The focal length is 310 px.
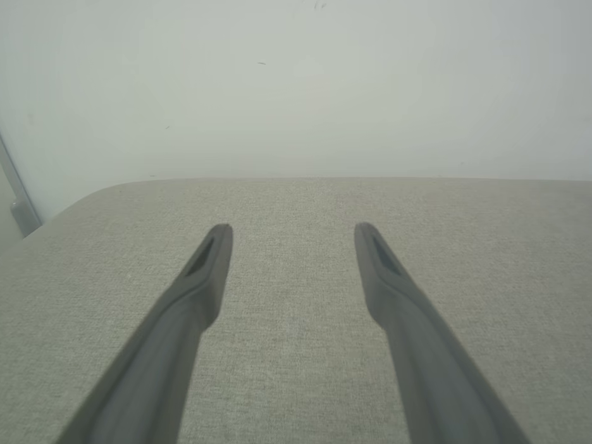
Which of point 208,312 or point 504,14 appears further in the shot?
point 504,14

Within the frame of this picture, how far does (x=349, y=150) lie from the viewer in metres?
0.646

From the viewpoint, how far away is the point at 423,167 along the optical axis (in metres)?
0.653

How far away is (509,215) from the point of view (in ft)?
1.199

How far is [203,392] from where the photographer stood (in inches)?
8.23

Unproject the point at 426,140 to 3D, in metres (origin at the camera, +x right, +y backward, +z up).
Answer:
(0.271, -0.624, 0.169)

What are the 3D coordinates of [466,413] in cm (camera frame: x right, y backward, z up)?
(3.0, -5.4, -3.4)

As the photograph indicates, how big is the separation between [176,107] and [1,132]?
1.437ft

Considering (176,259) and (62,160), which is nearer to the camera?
(176,259)

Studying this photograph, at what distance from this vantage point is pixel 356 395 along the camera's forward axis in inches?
7.99

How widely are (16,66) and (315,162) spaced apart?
0.651 m

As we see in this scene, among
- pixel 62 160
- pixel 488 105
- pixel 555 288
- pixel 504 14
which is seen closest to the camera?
pixel 555 288

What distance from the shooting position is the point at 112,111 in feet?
2.121

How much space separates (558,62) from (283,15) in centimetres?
51.5

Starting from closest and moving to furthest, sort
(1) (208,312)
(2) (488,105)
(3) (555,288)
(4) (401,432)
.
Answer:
(1) (208,312) < (4) (401,432) < (3) (555,288) < (2) (488,105)

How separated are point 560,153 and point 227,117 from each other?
2.307ft

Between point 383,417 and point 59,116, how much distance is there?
81.8 cm

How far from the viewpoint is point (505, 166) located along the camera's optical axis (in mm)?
640

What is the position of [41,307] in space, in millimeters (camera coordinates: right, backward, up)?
(-229, -279, -77)

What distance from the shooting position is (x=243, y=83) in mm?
595

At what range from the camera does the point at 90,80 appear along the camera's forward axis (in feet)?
2.022

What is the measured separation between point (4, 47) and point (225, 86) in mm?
458

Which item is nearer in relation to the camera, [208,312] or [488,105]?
[208,312]
